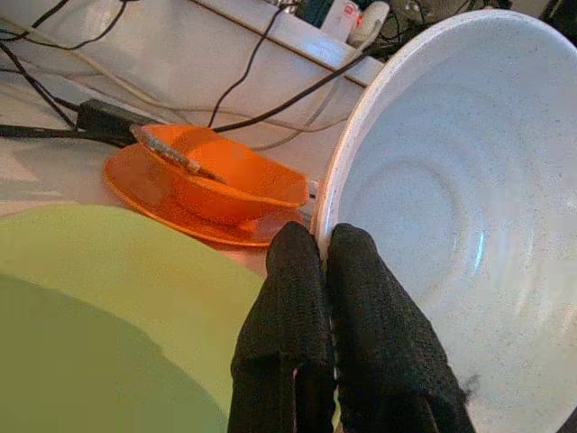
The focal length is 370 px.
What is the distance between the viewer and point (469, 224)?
0.560 feet

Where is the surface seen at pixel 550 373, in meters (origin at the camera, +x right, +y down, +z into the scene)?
(0.115, 0.070, 0.164)

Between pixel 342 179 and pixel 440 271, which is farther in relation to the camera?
pixel 440 271

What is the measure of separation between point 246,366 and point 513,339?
0.520 feet

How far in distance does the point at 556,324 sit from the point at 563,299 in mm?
12

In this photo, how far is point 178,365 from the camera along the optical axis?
20.2 cm

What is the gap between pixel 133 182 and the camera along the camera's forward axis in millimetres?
344

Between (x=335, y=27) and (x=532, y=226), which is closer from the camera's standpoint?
(x=532, y=226)

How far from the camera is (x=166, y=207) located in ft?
1.12

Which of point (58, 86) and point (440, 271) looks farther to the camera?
point (58, 86)

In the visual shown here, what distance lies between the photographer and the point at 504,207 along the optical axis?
171mm

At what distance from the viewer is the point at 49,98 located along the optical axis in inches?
17.41

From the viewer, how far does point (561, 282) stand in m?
0.17

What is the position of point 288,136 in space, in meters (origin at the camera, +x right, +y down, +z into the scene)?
(-0.007, -0.119, 0.542)

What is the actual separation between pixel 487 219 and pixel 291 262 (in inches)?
5.23

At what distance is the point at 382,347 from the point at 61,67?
1.832 feet

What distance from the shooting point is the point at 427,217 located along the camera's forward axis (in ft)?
0.53

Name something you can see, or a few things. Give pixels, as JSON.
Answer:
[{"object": "orange bowl", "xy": [226, 184]}]
